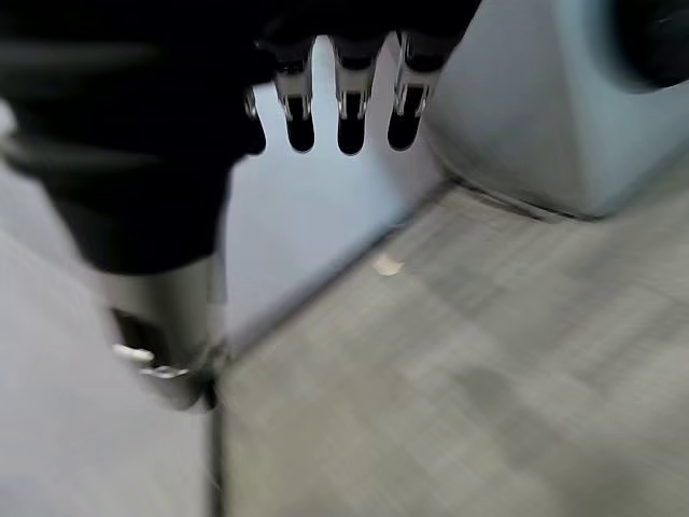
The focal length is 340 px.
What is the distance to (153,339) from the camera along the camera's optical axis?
144 mm

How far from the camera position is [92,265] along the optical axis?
15.0 cm

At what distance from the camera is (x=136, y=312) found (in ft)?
0.43

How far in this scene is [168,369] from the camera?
0.515 ft

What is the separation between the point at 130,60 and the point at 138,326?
4.57 inches

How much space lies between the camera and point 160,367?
155mm

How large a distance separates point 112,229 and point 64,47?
3.2cm

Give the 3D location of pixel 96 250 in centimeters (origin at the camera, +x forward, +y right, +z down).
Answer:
(8.3, -5.7, -0.6)

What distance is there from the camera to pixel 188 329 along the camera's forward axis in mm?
148

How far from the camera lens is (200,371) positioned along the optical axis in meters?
0.17

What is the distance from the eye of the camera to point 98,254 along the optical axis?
0.278 feet

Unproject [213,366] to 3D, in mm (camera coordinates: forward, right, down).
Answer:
(176, -60, 47)

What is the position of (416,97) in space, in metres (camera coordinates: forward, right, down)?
(0.145, 0.037, -0.076)

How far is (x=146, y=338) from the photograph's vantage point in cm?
14.3
